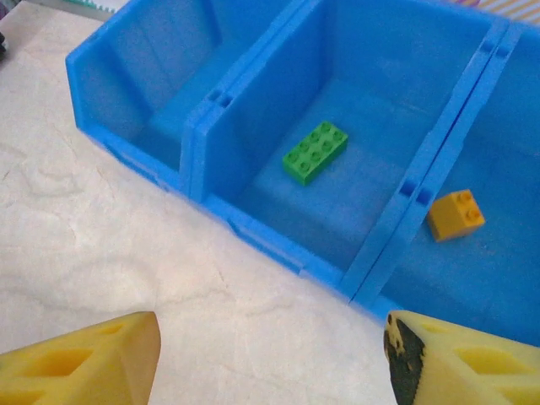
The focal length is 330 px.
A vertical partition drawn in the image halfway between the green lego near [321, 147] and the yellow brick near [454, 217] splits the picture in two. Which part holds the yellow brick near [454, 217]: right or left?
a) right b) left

a)

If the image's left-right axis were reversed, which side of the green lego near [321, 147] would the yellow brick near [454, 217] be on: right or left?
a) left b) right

a)

